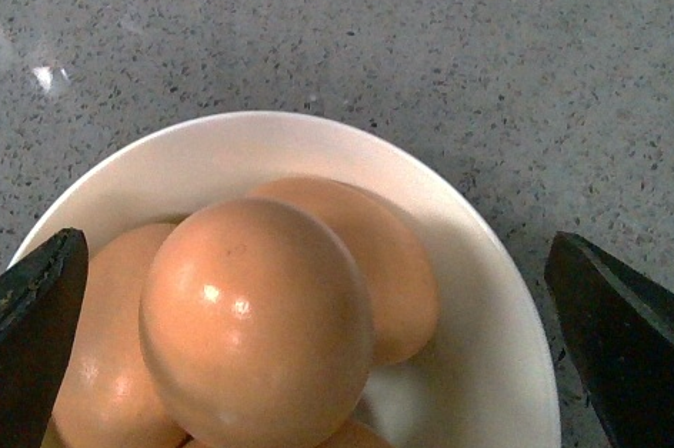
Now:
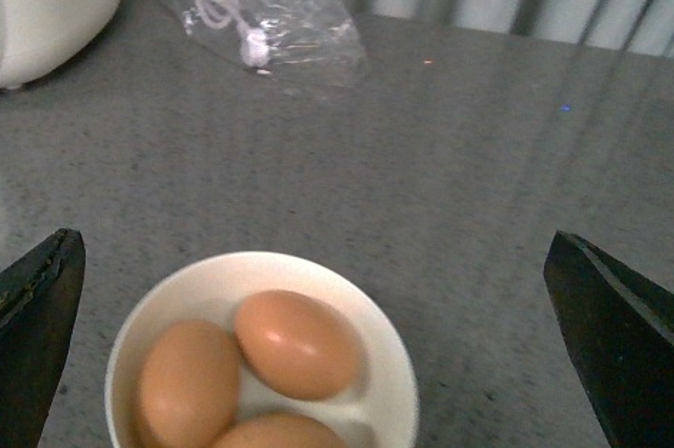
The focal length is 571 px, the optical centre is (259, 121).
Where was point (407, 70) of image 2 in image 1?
out of view
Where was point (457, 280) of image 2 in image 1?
[614, 160]
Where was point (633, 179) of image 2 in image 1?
out of view
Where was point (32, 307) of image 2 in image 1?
on the gripper
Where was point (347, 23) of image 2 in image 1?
out of view
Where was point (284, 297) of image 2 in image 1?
[319, 206]
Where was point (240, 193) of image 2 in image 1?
[272, 1]
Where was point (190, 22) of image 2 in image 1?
out of view
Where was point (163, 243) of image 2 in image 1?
[146, 77]
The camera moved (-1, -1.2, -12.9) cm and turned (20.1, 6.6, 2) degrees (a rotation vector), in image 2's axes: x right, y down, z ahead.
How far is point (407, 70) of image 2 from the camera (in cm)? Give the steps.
Match in image 1: out of view, so can't triangulate
Depth ≈ 51.6 cm
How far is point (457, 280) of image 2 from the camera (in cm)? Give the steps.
Match in image 1: (614, 160)
Lens distortion: small
With the camera's turn undone = (614, 160) rotated by (-20.1, -6.6, -2) degrees = (558, 353)
Shift in x = 558 - 457 = 101 px
Pixels from centre = 558 - 259 = 299 px
Depth = (focal length × move right - pixels from centre × move ahead) / shift = (571 × (-1) - 299 × (-12.9)) / 101 = (-571 - (-3857.1)) / 101 = 3286.1 / 101 = 32.5 cm
